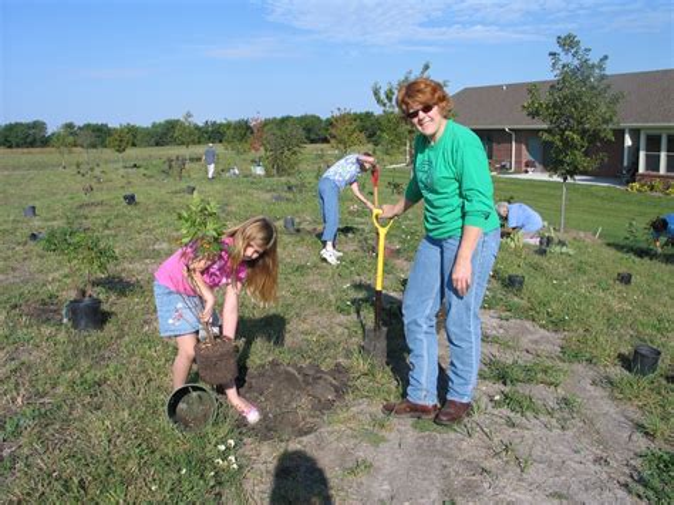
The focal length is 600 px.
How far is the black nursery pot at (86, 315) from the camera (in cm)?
512.5
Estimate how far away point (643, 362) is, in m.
4.398
